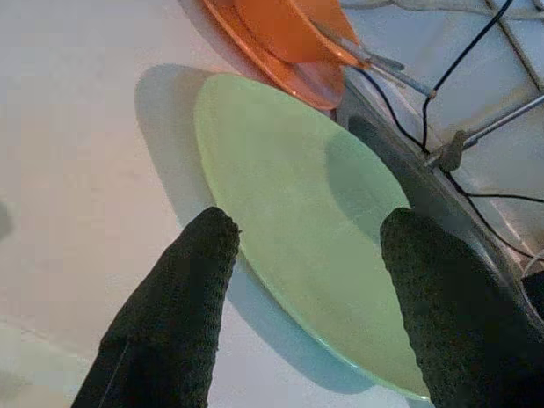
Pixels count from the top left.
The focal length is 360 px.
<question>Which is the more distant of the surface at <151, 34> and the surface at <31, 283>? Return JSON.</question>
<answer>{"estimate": "surface at <151, 34>"}</answer>
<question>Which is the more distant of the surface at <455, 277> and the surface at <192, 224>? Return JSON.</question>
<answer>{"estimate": "surface at <192, 224>"}</answer>
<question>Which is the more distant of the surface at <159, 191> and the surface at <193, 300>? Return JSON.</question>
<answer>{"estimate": "surface at <159, 191>"}</answer>
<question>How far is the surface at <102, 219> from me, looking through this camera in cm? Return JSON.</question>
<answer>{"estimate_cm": 14.3}</answer>
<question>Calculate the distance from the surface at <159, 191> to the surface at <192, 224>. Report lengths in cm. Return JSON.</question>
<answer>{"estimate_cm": 8.5}</answer>
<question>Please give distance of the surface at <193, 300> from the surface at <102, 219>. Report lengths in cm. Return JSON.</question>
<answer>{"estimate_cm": 9.2}</answer>
